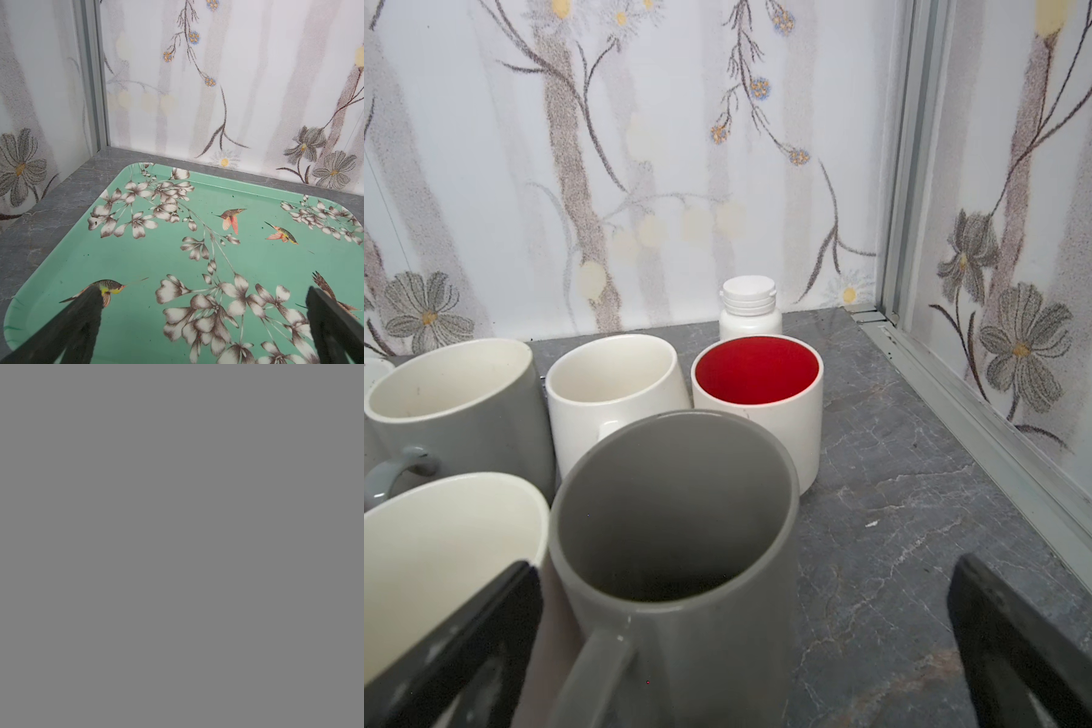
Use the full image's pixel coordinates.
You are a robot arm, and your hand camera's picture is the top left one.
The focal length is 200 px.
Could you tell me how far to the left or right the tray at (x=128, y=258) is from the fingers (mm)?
left: 93 millimetres
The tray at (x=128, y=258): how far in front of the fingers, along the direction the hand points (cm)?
12.4 centimetres
